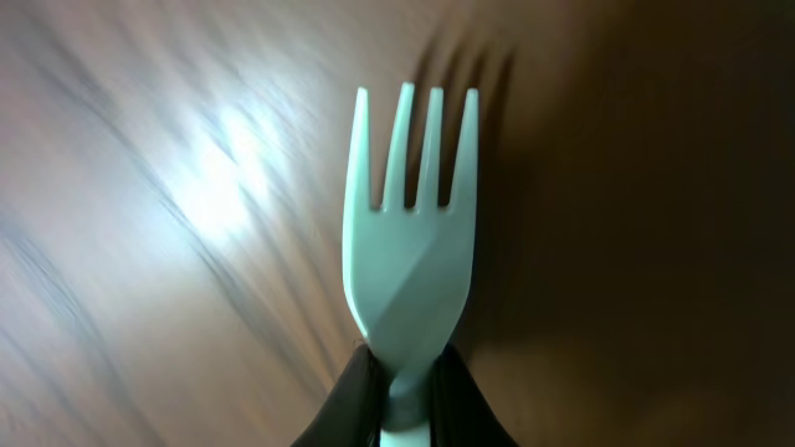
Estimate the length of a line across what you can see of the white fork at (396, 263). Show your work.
Real size: about 2.6 cm
Edge pixels: (343, 261), (471, 268)
Size in the image = sqrt((471 - 343)^2 + (268 - 261)^2) = 128 px
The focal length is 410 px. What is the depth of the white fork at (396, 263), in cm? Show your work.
Depth = focal length * real size / size in the image = 410 * 2.6 / 128 = 8.3 cm
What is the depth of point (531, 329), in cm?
10.3
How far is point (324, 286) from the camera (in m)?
0.100
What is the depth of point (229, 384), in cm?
11.8
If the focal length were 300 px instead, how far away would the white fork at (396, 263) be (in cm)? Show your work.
Depth = focal length * real size / size in the image = 300 * 2.6 / 128 = 6.1 cm
